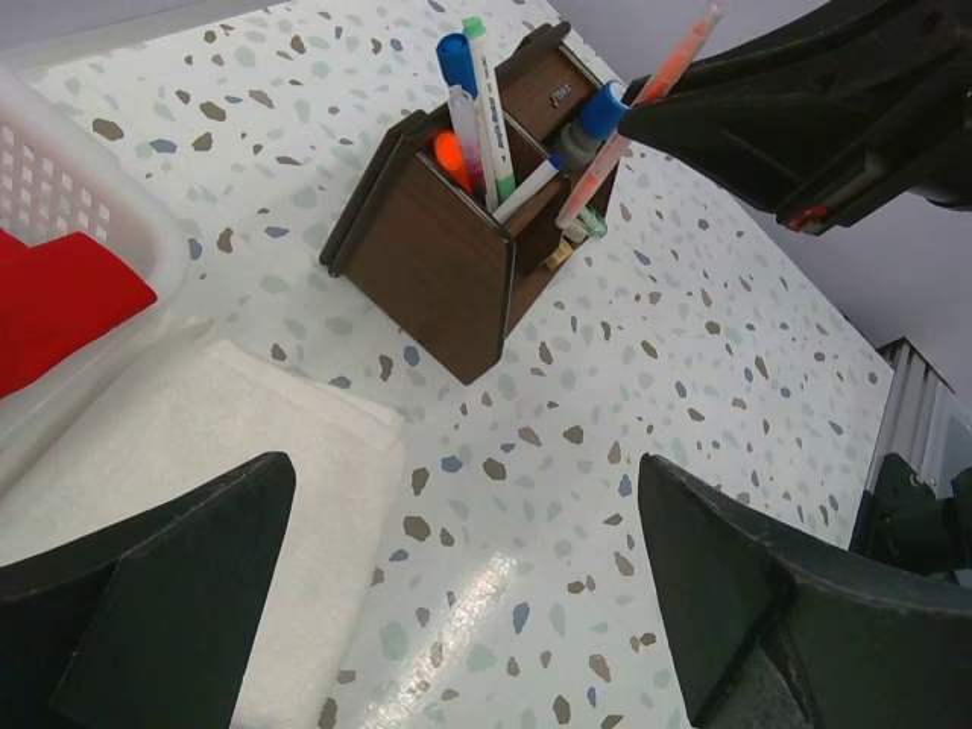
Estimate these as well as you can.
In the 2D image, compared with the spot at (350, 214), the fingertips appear lower.
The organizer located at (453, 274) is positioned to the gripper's left.
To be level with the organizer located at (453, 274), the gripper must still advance 20 centimetres.
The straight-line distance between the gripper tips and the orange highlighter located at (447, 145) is 22 centimetres.
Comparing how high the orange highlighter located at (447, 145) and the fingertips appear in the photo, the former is higher.
